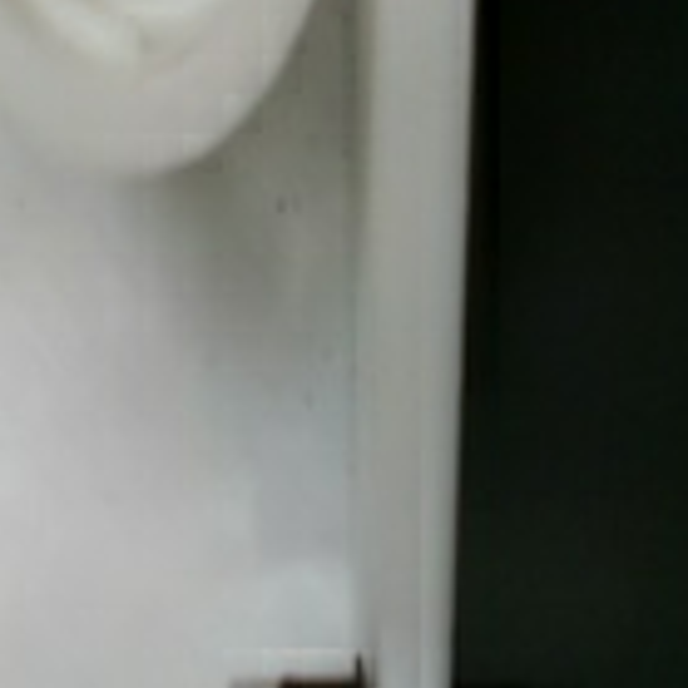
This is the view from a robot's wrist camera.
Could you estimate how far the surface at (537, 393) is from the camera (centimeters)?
10.4 cm

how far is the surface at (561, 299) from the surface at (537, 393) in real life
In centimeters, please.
0.8 cm

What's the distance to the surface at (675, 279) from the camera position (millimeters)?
102 mm

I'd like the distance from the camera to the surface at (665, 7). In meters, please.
0.093 m

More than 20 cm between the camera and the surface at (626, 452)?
No

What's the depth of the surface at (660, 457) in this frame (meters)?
0.108 m

